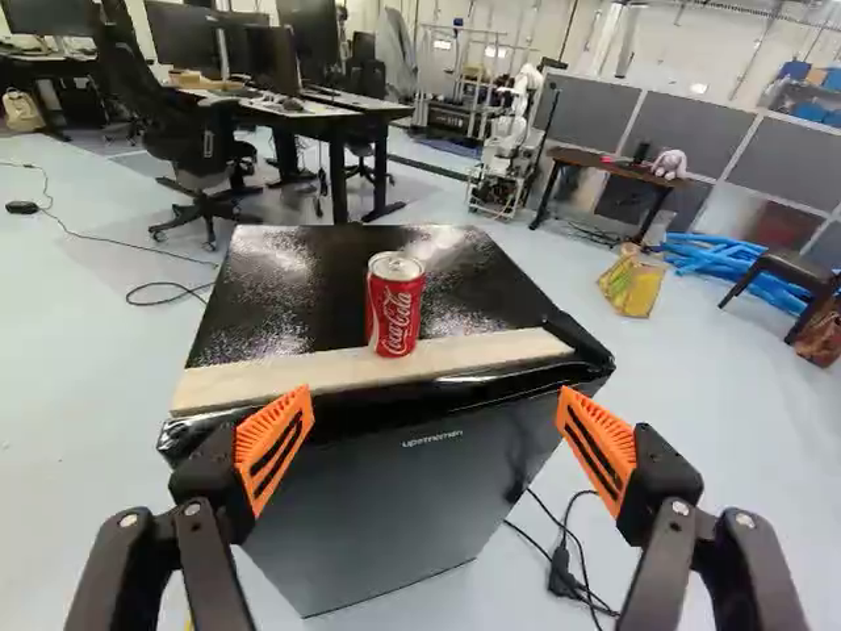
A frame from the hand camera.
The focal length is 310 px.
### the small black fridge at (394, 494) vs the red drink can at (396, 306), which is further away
The small black fridge

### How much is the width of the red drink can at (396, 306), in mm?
~54 millimeters

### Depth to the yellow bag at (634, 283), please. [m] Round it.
~1.91 meters

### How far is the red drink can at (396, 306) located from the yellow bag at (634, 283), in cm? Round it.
~207 centimeters

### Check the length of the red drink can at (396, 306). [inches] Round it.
~4 inches

